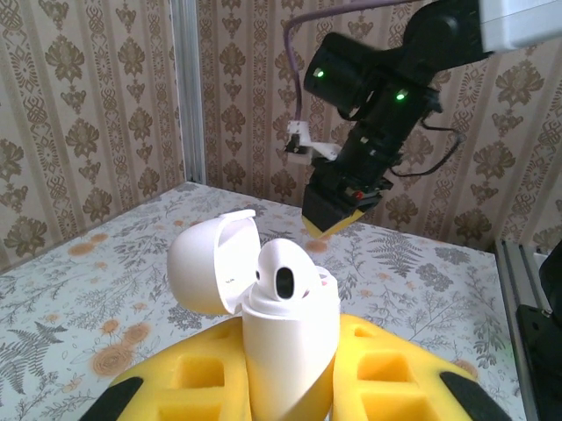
A gripper closing on the earbud located at (285, 276) needs an opening of about 0.01m.
The open charging case located at (285, 338) and the earbud located at (285, 276) sit about 0.01m from each other.
Looking through the camera, the open charging case located at (285, 338) is about 0.06m away.
The camera depth at the earbud located at (285, 276) is 0.07m.
